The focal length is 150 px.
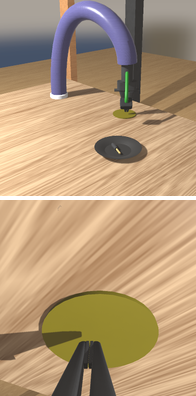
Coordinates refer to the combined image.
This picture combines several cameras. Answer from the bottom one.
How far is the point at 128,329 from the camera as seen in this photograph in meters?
0.12

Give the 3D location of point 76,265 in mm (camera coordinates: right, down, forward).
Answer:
(-13, -20, 91)

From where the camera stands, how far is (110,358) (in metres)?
0.15

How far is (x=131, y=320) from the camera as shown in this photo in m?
0.11

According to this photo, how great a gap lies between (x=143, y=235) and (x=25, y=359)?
0.540ft

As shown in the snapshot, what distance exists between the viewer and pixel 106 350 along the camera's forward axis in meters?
0.14

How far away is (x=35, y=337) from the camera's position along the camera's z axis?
0.14 meters

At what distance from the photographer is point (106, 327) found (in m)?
0.12

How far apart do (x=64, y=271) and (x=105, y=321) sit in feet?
0.16

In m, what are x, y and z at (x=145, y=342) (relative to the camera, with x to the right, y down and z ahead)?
(0.043, 0.040, 0.129)

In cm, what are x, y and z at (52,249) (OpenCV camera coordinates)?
(-2.6, -2.8, 8.5)

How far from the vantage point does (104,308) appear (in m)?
0.11

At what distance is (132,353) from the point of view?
0.459ft

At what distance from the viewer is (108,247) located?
0.08 meters
